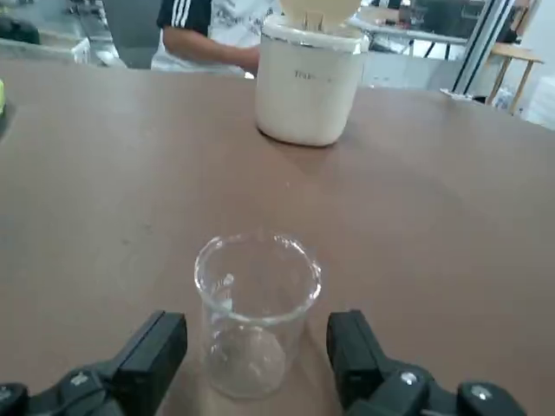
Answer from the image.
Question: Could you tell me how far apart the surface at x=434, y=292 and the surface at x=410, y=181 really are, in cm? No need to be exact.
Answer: 18

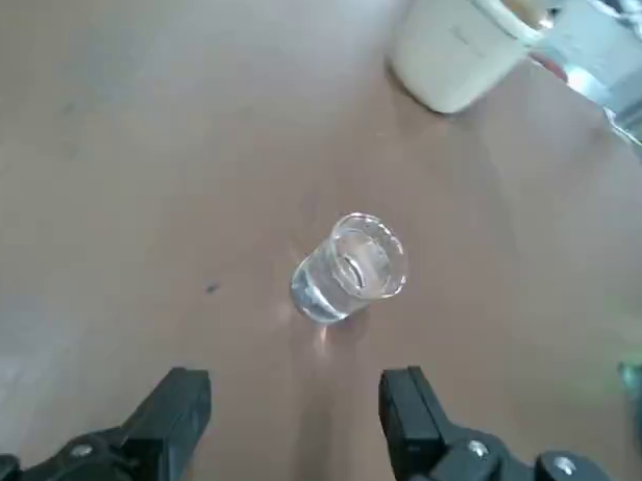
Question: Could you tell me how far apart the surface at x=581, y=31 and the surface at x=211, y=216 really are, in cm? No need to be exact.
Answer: 280

